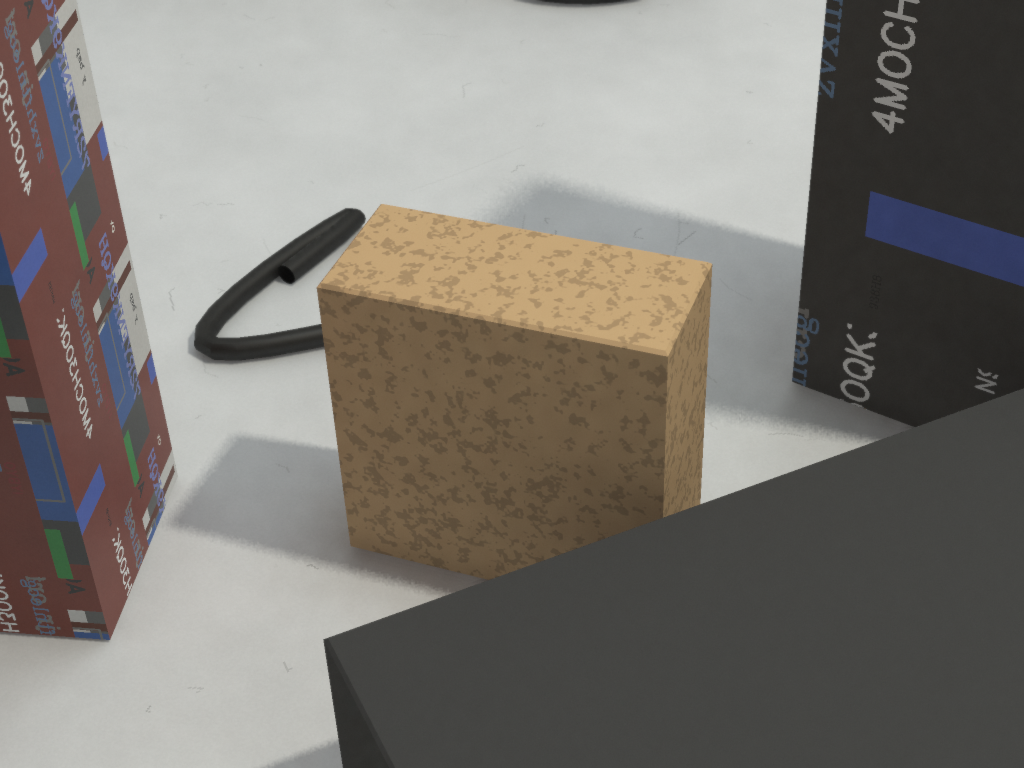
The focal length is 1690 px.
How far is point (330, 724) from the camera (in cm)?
37.7
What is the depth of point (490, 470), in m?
0.386
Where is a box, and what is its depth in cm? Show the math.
Pixel: (510, 389)
Edge pixels: (330, 386), (704, 405)
Apparent size = √((704 − 330)² + (405 − 386)²) = 374 px
Real size ≈ 8.6 cm
Depth = focal length × real size / apparent size = 1690 × 8.6 / 374 = 38.9 cm
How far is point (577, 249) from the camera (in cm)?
37.6
